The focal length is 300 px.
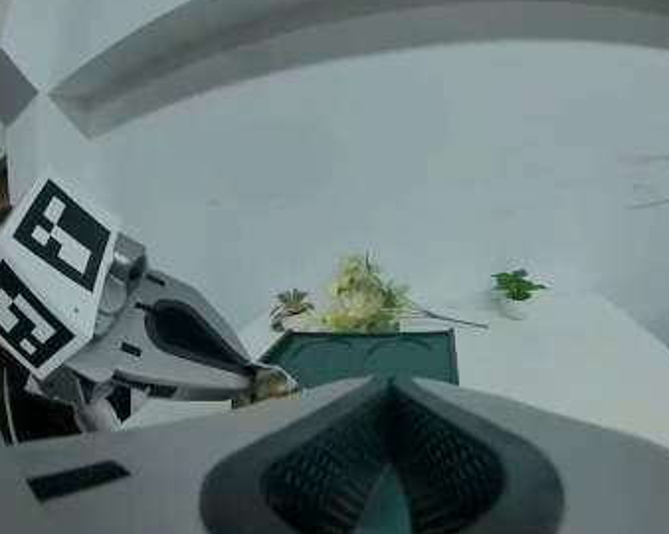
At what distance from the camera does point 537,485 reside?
0.045m

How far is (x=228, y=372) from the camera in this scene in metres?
0.218

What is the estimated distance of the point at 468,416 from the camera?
0.250 feet

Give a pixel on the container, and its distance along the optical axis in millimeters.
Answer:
(367, 362), 363 millimeters

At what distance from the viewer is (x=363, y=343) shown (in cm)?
40.8

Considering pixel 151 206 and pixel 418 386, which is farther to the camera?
pixel 151 206

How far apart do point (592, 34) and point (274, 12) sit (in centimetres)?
73.6

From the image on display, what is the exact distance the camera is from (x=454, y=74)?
19.83 inches

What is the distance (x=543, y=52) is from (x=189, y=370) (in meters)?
0.762

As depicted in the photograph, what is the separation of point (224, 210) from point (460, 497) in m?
0.790

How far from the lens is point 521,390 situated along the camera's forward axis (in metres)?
0.334

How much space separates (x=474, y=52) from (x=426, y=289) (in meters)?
0.528

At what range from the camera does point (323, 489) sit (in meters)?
0.078

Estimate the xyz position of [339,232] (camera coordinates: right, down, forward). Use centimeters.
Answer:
(1.0, -7.8, 67.6)

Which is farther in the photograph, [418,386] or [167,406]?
[167,406]

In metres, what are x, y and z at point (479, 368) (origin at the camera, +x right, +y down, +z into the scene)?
(0.210, 0.157, 0.403)

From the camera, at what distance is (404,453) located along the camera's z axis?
97 mm

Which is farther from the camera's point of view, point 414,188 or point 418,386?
point 414,188
